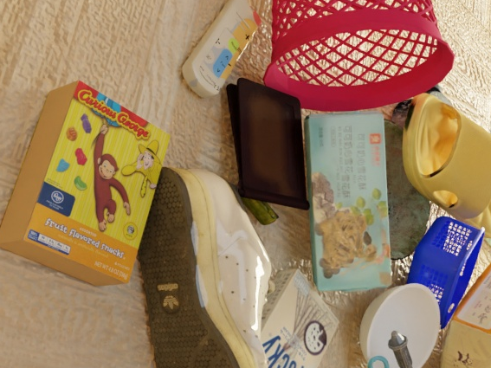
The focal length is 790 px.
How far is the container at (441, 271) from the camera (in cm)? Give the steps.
Edges: (479, 228), (440, 328)
Actual size ≈ 12.3 cm
Apparent size = √((479 - 440)² + (328 - 228)²) = 107 px
Distance from the camera = focal length × actual size / apparent size = 790 × 12.3 / 107 = 90.8 cm
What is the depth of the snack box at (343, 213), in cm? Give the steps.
Edges: (343, 112), (353, 291)
Actual size ≈ 17.7 cm
Apparent size = √((353 - 343)² + (291 - 112)²) = 179 px
Distance from the camera = focal length × actual size / apparent size = 790 × 17.7 / 179 = 78.1 cm
